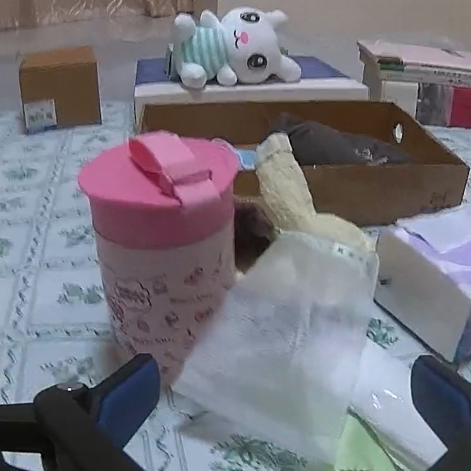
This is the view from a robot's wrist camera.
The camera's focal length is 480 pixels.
Considering the gripper fingers open to 5.7 inches, is the pink cup narrow enough to fit between them? Reply YES or NO.
Answer:
YES
For the pink cup to end up at the cardboard tray at pixel (365, 195), does it shift right or left?
Answer:
right
In comparison to the cardboard tray at pixel (365, 195), how is the pink cup placed relative to the camera: closer or farther?
Answer:
closer
